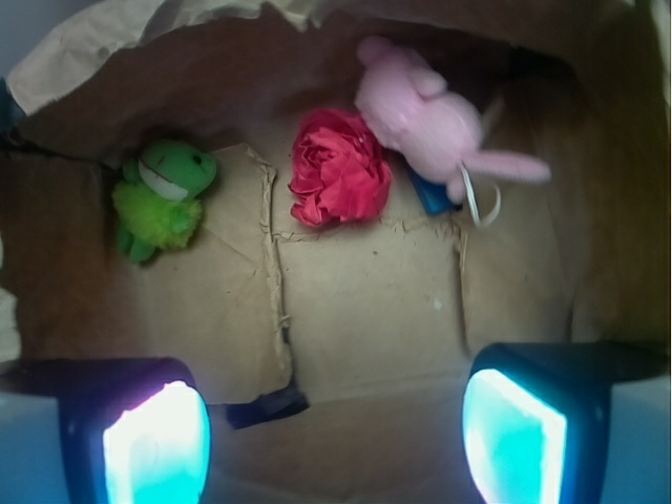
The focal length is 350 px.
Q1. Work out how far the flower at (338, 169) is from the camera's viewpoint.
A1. 0.151 m

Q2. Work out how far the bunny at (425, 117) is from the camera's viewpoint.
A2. 0.140 m

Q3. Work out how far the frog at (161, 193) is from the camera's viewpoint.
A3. 0.184 m

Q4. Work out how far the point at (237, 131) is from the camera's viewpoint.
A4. 0.205 m

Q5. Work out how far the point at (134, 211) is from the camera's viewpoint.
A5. 0.190 m

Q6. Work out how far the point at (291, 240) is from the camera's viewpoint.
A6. 0.209 m

